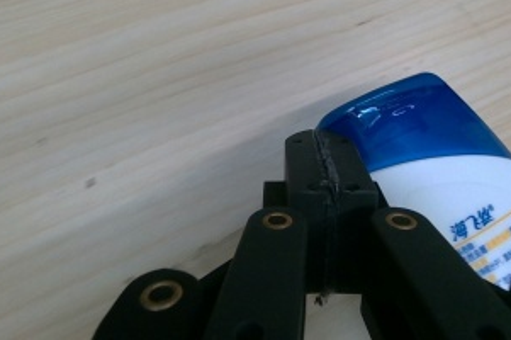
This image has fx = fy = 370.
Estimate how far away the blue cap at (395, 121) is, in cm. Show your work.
True span ≈ 4.4 cm
Endpoints: (320, 128), (475, 115)
Apparent span = √((475 − 320)² + (128 − 115)²) = 156 px
Depth = focal length × true span / apparent span = 370 × 4.4 / 156 = 10.4 cm
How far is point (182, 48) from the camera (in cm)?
14.1
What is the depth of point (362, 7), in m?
0.156
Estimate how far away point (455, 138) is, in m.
0.097
